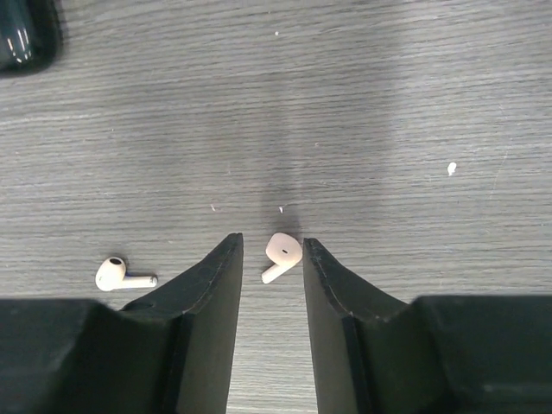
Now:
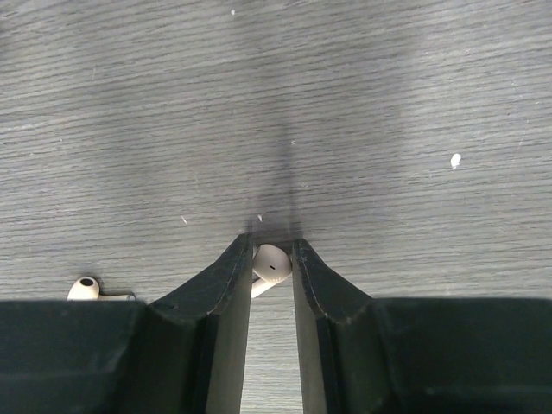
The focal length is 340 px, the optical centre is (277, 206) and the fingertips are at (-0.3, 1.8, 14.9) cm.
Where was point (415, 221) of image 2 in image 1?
[415, 220]
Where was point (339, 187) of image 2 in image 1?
[352, 186]
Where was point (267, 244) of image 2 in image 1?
[282, 233]
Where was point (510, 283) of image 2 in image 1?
[495, 281]
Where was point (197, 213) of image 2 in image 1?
[225, 203]
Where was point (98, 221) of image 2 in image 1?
[133, 205]
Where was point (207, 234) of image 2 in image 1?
[232, 222]
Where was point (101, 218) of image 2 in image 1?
[137, 202]
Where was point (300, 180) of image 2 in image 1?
[319, 177]
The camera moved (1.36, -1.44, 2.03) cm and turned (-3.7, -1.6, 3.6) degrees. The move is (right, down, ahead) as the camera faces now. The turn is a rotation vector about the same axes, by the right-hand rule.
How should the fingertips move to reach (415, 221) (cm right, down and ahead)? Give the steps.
Match in image 1: (415, 220)
Lens distortion: small
Without the rotation = (415, 220) rotated by (3.7, 1.6, -3.6) degrees = (426, 189)
Shift in y = 189 - 221 = -32 px
Pixels from centre = 189 - 206 = -17 px
Depth = (focal length * move down - pixels from centre * move ahead) / shift = (340 * (-1.44) - (-17) * 2.03) / (-32) = (-489.6 - (-34.51)) / (-32) = -455.09 / (-32) = 14.2 cm
Right of the camera = (x - centre x) * depth / focal length = (415 - 277) * 14.2 / 340 = 5.8 cm
Down from the camera = (y - centre y) * depth / focal length = (221 - 206) * 14.2 / 340 = 0.6 cm
From the fingertips = (right, down, depth) - fingertips = (5.8, 0.6, 14.2) - (-0.3, 1.8, 14.9) = (6.1, -1.2, -0.7) cm
Would closing now pinch that exact spot? no
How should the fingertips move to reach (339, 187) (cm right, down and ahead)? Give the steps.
Match in image 1: (352, 186)
Lens distortion: small
Without the rotation = (352, 186) rotated by (3.7, 1.6, -3.6) degrees = (360, 159)
Shift in y = 159 - 187 = -28 px
Pixels from centre = 159 - 206 = -47 px
Depth = (focal length * move down - pixels from centre * move ahead) / shift = (340 * (-1.44) - (-47) * 2.03) / (-28) = (-489.6 - (-95.41)) / (-28) = -394.19 / (-28) = 14.1 cm
Right of the camera = (x - centre x) * depth / focal length = (339 - 277) * 14.1 / 340 = 2.6 cm
Down from the camera = (y - centre y) * depth / focal length = (187 - 206) * 14.1 / 340 = -0.8 cm
From the fingertips = (right, down, depth) - fingertips = (2.6, -0.8, 14.1) - (-0.3, 1.8, 14.9) = (2.9, -2.6, -0.8) cm
Would closing now pinch that exact spot? no
